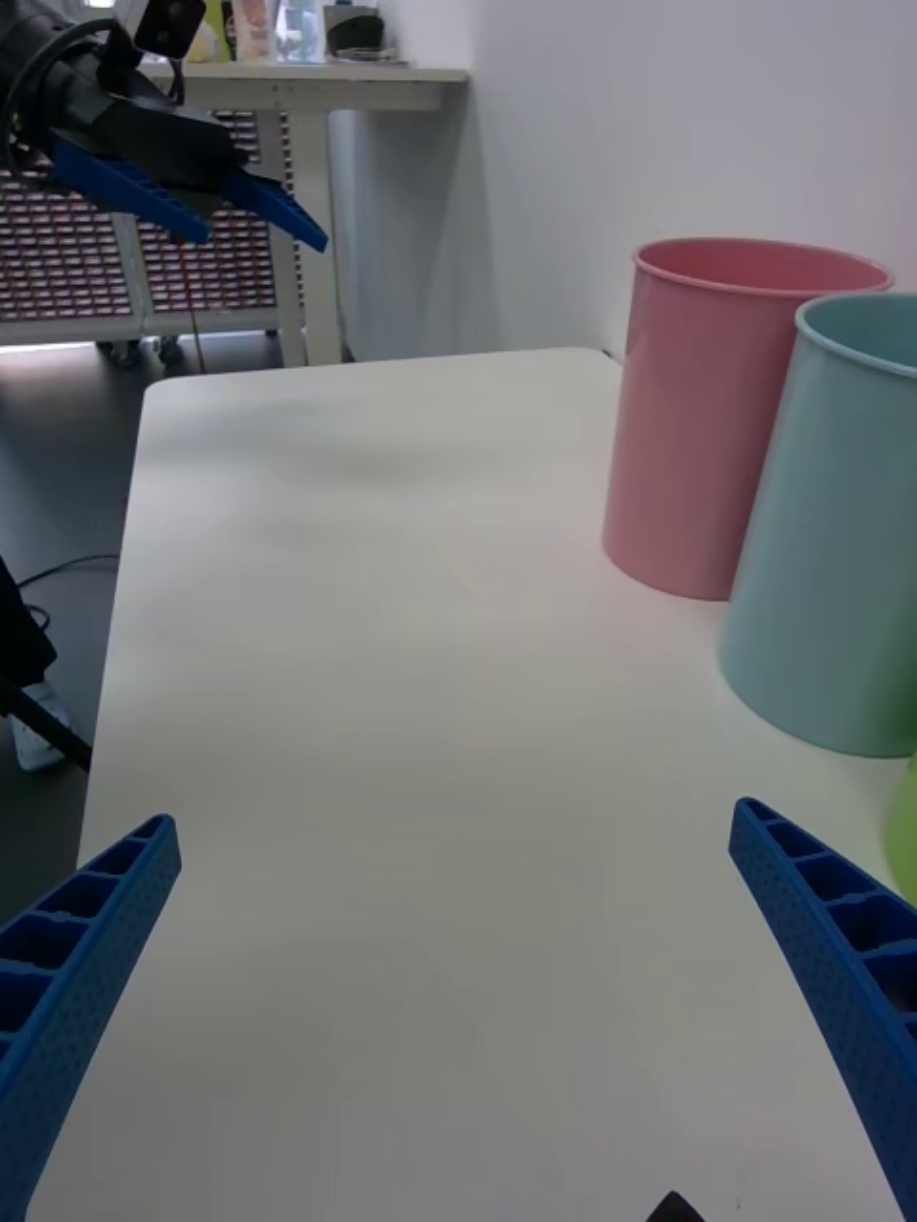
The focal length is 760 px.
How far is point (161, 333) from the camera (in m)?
3.455
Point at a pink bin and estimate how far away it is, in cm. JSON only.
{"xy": [736, 409], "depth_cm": 47.4}
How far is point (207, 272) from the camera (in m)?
3.462
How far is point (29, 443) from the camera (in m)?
2.778
